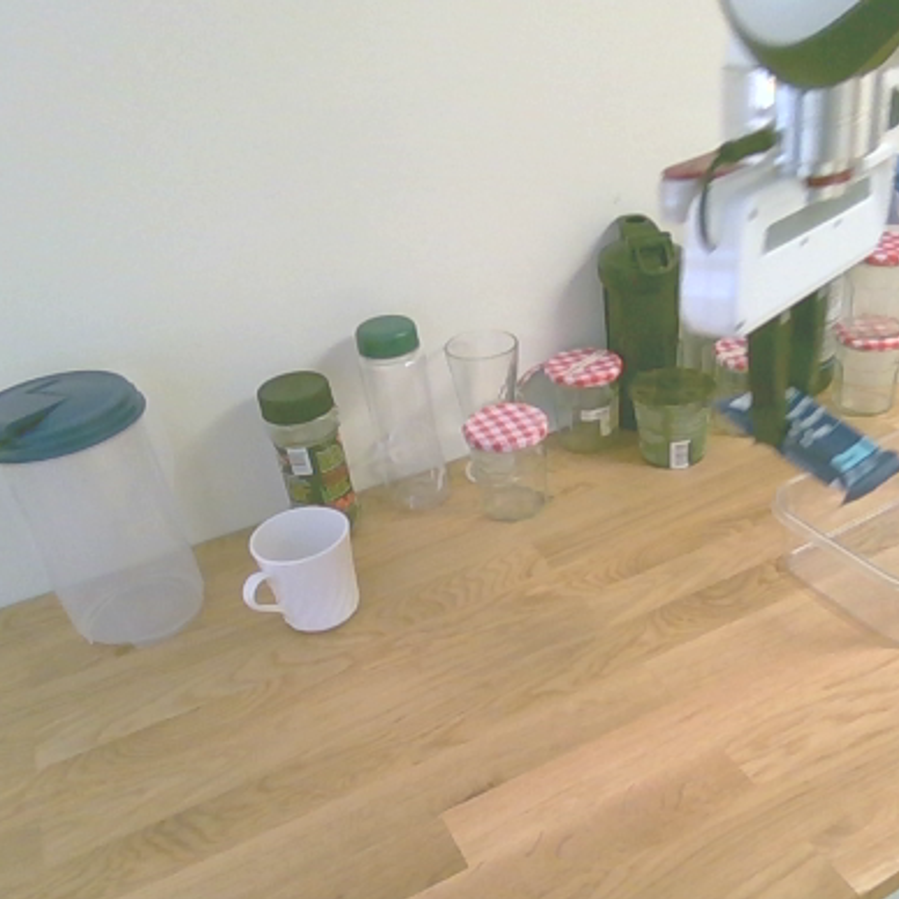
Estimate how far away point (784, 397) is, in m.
0.576
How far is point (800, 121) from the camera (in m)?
0.474
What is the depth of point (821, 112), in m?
0.471
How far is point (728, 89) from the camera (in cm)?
48.9
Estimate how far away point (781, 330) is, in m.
0.547
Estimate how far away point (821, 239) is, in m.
0.540
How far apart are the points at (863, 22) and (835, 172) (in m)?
0.167
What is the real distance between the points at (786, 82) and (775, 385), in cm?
20.7
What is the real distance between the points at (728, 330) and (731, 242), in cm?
4.6
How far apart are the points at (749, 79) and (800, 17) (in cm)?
13.0
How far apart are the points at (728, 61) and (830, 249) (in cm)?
12.6
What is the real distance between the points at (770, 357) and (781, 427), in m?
0.050
